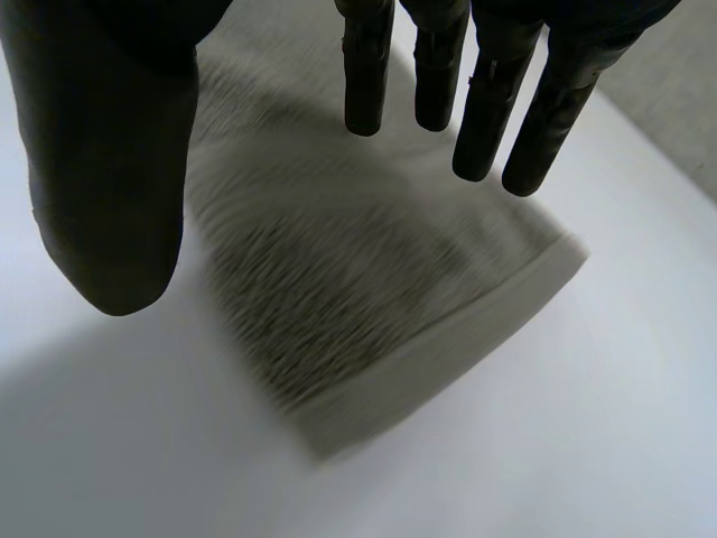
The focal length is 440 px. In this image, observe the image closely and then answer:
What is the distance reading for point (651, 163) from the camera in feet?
1.703

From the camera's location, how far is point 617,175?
458mm

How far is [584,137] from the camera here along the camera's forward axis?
0.478 meters

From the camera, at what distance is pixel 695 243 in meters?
0.428

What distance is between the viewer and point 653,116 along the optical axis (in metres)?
0.545

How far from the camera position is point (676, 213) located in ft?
1.511

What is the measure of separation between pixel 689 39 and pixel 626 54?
0.199 feet

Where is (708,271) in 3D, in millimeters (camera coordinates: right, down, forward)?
(324, 6, 400)

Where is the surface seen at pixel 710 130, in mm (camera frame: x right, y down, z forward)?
(422, -160, 518)

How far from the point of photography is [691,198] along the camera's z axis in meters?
0.511

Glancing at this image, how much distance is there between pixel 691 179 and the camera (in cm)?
54.8

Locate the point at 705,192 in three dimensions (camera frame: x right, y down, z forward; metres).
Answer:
(0.436, -0.091, 0.543)

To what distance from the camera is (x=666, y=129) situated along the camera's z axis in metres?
0.544
